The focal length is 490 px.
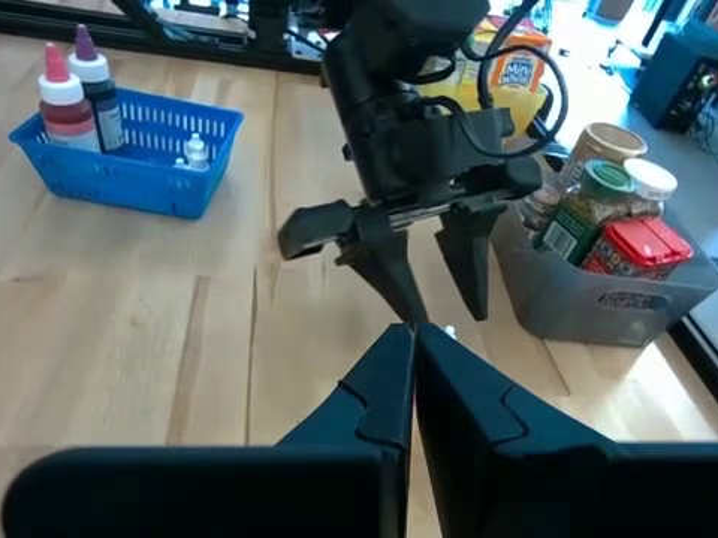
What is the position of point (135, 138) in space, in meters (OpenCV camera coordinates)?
(-0.214, -0.126, 0.472)

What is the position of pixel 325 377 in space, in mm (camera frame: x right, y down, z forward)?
(-22, 73, 332)

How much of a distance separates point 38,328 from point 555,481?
1.183 feet

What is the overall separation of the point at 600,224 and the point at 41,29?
0.701m

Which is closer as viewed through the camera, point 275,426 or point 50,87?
point 275,426

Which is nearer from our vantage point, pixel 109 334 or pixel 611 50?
pixel 109 334

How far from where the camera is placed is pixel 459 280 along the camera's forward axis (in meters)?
0.344

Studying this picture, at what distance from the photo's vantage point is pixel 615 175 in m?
0.379

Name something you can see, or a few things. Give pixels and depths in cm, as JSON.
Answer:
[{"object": "red packet", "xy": [643, 245], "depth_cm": 36.2}, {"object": "grey bin", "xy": [617, 292], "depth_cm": 34.4}]

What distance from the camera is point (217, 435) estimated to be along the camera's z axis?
0.954ft

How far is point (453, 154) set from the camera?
0.915 feet

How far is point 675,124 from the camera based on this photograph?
10.234 ft

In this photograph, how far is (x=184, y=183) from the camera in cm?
39.1

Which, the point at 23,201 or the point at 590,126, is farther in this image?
the point at 590,126

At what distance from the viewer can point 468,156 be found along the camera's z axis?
282 mm

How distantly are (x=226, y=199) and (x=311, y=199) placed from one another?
80mm

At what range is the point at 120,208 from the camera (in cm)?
42.0

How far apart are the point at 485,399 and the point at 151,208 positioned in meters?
0.401
